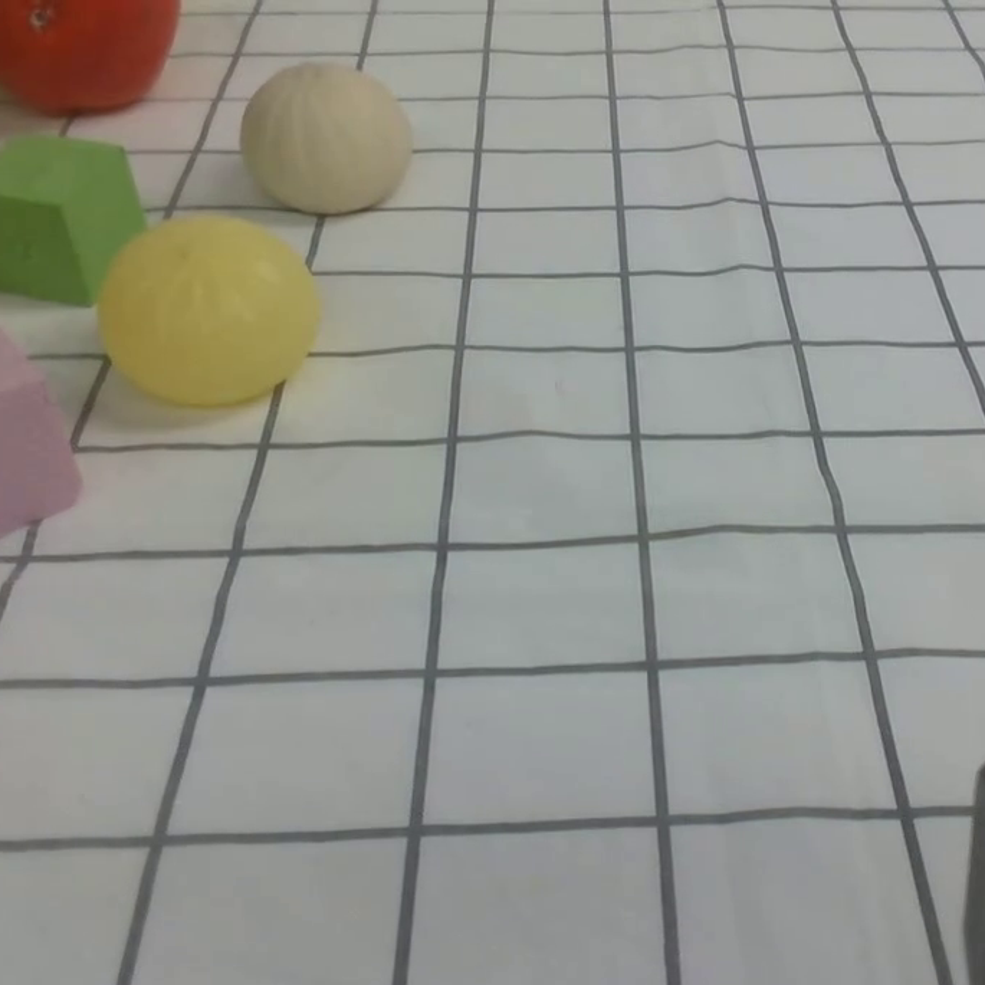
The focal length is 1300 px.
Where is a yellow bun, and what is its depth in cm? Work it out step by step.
Location: (212, 289)
Edges: (208, 216), (208, 406)
Size in pixels = 406 − 216 = 190 px
Physical size ≈ 4.9 cm
Distance from the camera = focal length × physical size ÷ size in pixels = 1300 × 4.9 ÷ 190 = 33.5 cm
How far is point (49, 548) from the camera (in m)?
0.31
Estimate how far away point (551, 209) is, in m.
0.42
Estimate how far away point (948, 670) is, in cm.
28.2
